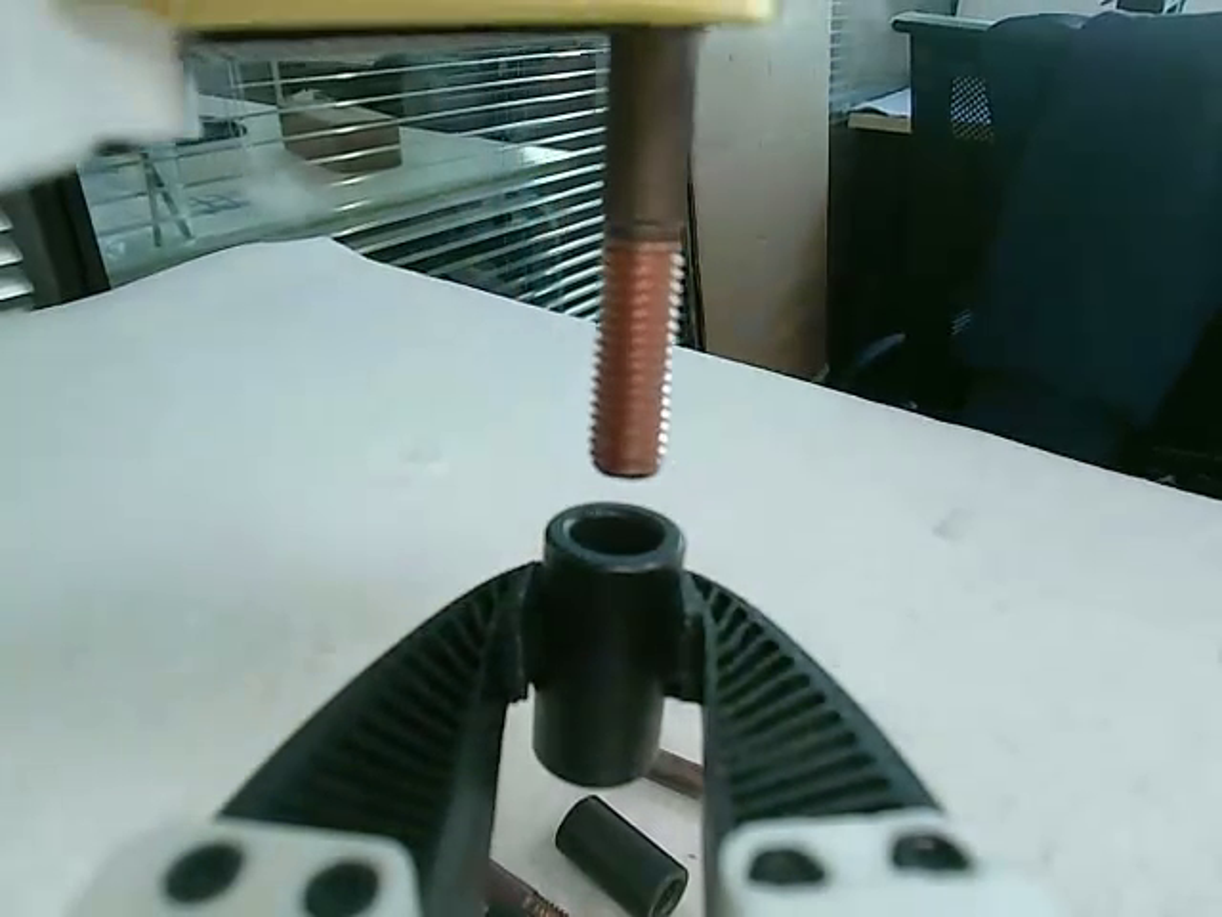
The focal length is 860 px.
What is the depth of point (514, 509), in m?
0.44
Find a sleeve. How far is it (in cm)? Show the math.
Location: (606, 650)
Edges: (598, 788), (622, 505)
Span in the image = sqrt((622 - 598)^2 + (788 - 505)^2) = 284 px
True span ≈ 4.3 cm
Distance from the camera = focal length * true span / span in the image = 860 * 4.3 / 284 = 13.0 cm
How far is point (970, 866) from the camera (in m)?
0.08
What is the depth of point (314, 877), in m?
0.07
